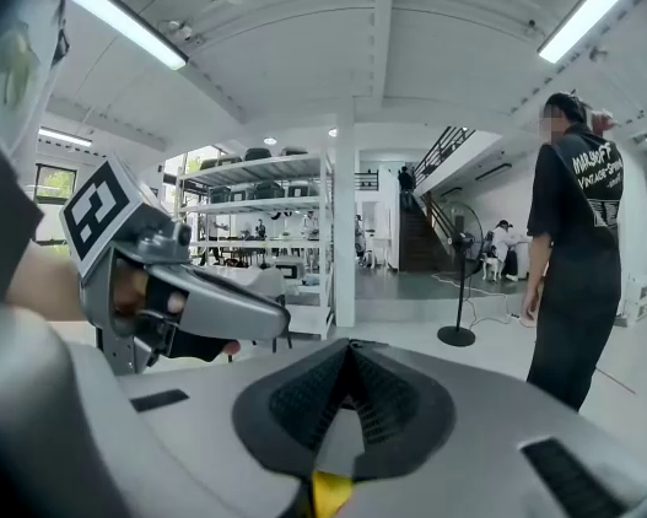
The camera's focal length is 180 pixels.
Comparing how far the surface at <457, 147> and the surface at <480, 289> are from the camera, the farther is the surface at <457, 147>.
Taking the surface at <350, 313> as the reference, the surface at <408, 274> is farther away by 1.32m.
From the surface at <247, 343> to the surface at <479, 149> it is 4.58m.
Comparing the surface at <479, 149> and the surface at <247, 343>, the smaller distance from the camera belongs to the surface at <247, 343>.
